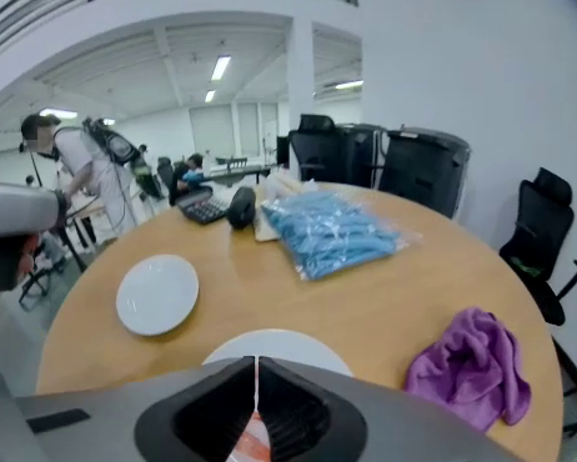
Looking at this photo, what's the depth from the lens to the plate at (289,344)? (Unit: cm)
16.8 centimetres
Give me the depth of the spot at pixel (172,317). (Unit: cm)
18.7 centimetres
